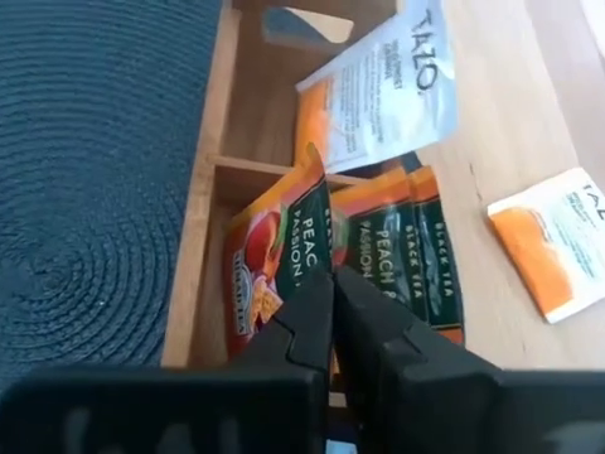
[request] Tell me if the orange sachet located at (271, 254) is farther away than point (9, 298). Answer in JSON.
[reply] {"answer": false}
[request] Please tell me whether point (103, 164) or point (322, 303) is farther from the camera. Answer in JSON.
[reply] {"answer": "point (103, 164)"}
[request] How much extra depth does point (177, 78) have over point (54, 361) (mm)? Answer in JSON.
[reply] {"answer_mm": 55}
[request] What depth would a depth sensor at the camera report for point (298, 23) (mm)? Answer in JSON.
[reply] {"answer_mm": 181}
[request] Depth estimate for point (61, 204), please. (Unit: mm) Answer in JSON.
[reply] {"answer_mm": 177}
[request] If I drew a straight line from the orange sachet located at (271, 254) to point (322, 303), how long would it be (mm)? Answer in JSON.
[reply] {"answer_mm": 56}
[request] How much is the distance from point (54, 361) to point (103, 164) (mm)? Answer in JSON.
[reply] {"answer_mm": 88}
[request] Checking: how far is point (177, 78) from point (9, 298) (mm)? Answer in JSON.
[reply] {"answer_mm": 129}
